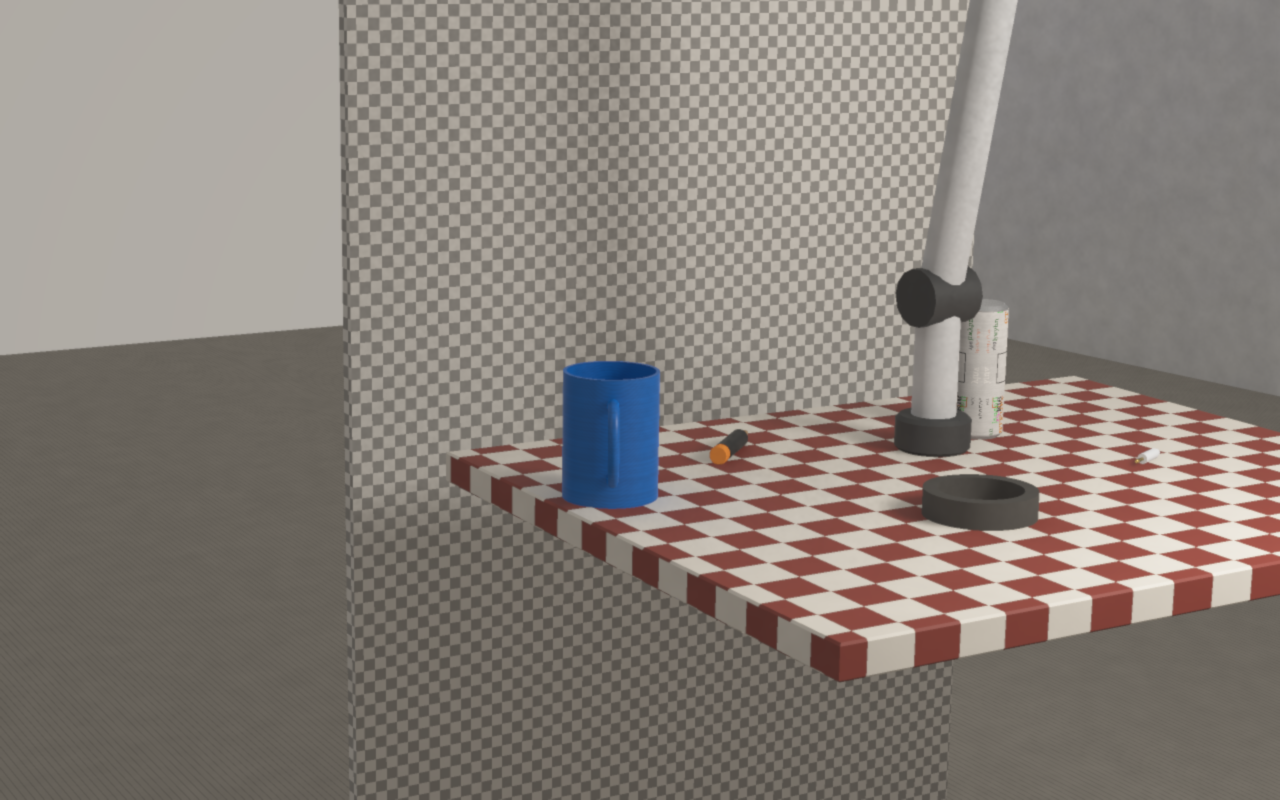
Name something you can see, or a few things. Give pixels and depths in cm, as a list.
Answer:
- mug (610, 434): 187.5 cm

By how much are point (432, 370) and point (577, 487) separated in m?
0.433

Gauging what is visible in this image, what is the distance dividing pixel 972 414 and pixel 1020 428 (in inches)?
3.30

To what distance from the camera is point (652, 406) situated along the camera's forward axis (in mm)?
1926

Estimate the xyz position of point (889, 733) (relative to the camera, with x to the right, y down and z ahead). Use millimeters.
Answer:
(309, 413, 2743)

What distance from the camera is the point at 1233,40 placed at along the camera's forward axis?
5832mm

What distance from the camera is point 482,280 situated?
7.637 ft

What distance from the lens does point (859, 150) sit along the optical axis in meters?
2.546

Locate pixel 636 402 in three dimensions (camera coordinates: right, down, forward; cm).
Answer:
(-0.3, 0.2, 191.1)

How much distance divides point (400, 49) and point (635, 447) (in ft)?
1.818

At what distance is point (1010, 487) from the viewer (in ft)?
6.373

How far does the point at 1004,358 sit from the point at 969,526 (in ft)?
1.173

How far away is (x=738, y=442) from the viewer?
211.8 cm

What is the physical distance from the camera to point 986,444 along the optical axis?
2.180 meters

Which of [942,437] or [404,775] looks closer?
[942,437]

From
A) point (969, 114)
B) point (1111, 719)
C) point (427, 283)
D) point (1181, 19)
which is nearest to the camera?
point (969, 114)

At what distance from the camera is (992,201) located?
6.571m

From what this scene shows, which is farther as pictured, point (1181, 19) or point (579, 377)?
point (1181, 19)
